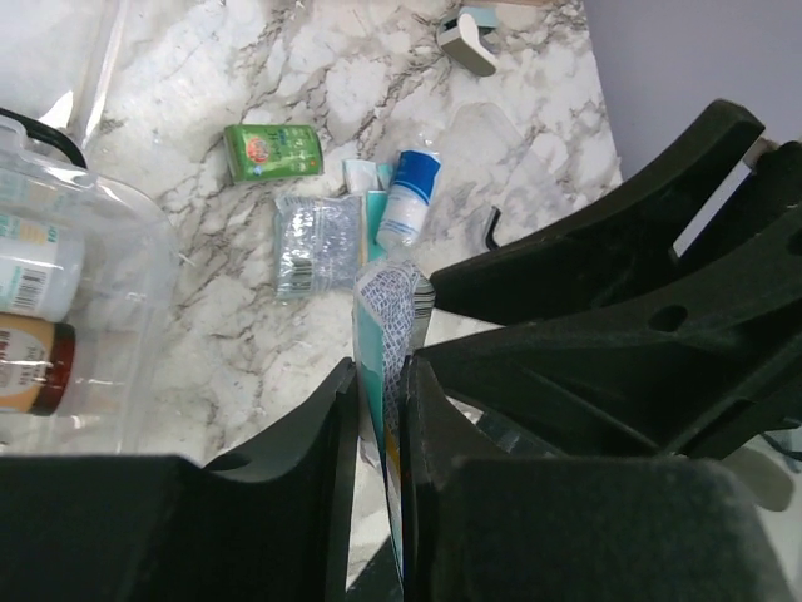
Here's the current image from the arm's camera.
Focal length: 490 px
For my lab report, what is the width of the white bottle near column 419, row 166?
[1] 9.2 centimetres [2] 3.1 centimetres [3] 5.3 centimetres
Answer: 2
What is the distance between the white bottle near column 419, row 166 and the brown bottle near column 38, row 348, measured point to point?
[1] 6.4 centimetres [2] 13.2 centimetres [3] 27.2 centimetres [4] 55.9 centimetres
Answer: 3
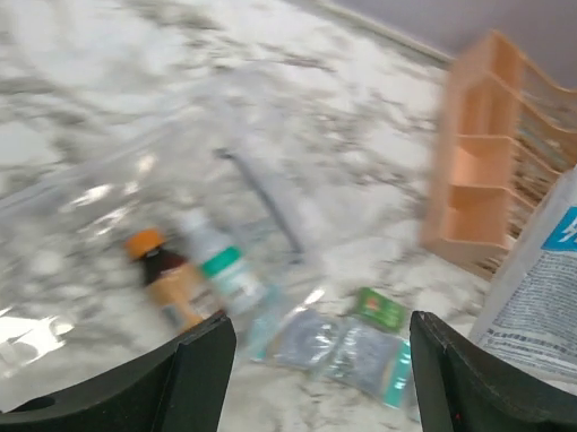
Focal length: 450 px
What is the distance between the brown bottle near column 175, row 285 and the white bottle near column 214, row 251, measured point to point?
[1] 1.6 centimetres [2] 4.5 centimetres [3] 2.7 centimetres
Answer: 2
